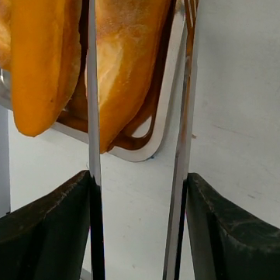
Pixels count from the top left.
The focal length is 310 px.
how much further forward from the fingertips to the flat silver metal tray @ 144,152
I need it in cm. Use a full sentence.
Counting only the direction the gripper points, the flat silver metal tray @ 144,152 is ahead of the jaw tips by 9.2 centimeters.
